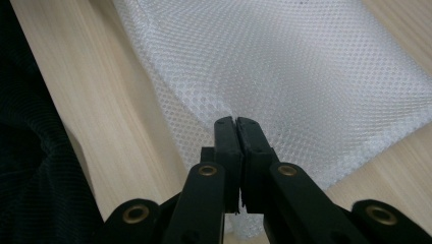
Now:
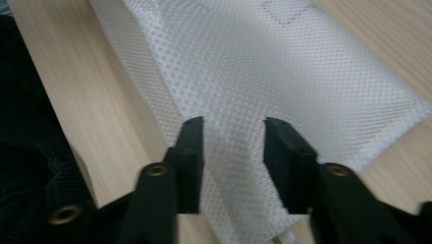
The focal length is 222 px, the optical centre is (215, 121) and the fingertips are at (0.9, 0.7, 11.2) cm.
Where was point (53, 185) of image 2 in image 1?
[45, 167]
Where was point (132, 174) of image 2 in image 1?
[130, 157]
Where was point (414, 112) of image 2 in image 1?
[430, 107]
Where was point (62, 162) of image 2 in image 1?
[55, 142]
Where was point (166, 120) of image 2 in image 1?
[170, 101]
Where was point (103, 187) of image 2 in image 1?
[99, 170]
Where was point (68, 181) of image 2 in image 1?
[61, 163]
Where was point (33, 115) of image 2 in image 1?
[23, 91]
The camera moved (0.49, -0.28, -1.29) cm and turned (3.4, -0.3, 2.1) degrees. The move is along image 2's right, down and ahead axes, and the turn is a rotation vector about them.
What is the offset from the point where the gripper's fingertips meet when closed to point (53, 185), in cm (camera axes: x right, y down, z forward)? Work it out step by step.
Same point in image 1: (45, 167)
Lens distortion: small
Without the rotation = (45, 167) rotated by (-3.4, 0.3, -2.1) degrees = (46, 187)
Parallax in x = 46 - 53 = -7 px, too small to triangulate
Depth ≈ 16.5 cm
Right of the camera ≈ -12.2 cm
Down from the camera ≈ 4.8 cm
Offset = (right, down, depth) - fingertips = (-12.2, 4.8, 16.5) - (0.9, 0.7, 11.2) = (-13.1, 4.1, 5.3) cm
Between the fingers? no
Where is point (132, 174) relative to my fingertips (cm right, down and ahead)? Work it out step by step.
Same point in image 1: (130, 157)
Lens distortion: small
Without the rotation = (130, 157) rotated by (-3.4, 0.3, -2.1) degrees = (132, 174)
Parallax in x = 132 - 132 = 0 px, too small to triangulate
Depth ≈ 17.6 cm
Right of the camera = (x - centre x) · depth / focal length = (132 - 215) · 17.6 / 222 = -6.6 cm
Down from the camera = (y - centre y) · depth / focal length = (174 - 121) · 17.6 / 222 = 4.2 cm
Offset = (right, down, depth) - fingertips = (-6.6, 4.2, 17.6) - (0.9, 0.7, 11.2) = (-7.5, 3.5, 6.4) cm
Between the fingers? no
